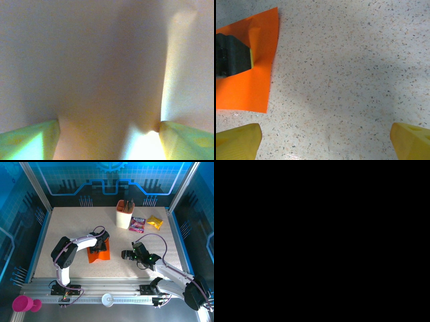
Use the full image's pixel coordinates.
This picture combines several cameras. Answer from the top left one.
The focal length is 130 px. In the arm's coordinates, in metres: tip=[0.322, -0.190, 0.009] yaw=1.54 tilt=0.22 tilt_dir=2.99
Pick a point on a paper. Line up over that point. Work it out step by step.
Paper: pixel (107, 66)
Where the gripper would land: (108, 127)
Error right in the image ≈ -0.001 m
Error up in the image ≈ 0.044 m
Image right, in the arm's axes = (cos(yaw), sin(yaw)) = (cos(1.54), sin(1.54)) = (0.031, 1.000)
Image up, in the arm's axes = (-sin(yaw), cos(yaw)) = (-1.000, 0.031)
Move = error right · image right + error up · image up = -0.001 · (0.031, 1.000) + 0.044 · (-1.000, 0.031) = (-0.044, 0.000) m
Goal = tip + move = (0.322, -0.190) + (-0.044, 0.000) = (0.278, -0.190) m
Length of the move = √((-0.044)² + 0.000²) = 0.044 m
Lined up before the move (within 0.02 m)? 0.044 ≥ 0.02, so no
